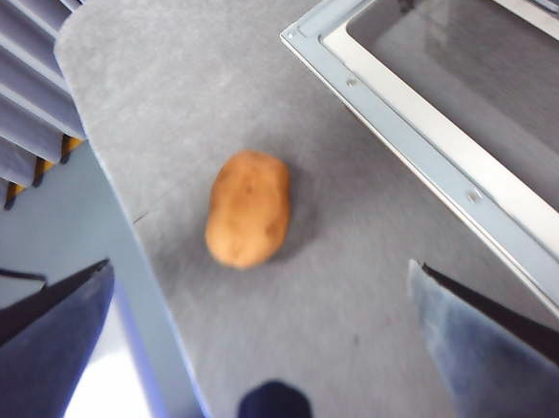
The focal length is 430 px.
Does the potato appear on the left or right relative to the tool tip? Format: JSON
Answer: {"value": "left"}
How far does the potato lie from the point of view of this shot (cm)? Format: JSON
Answer: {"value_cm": 30.2}
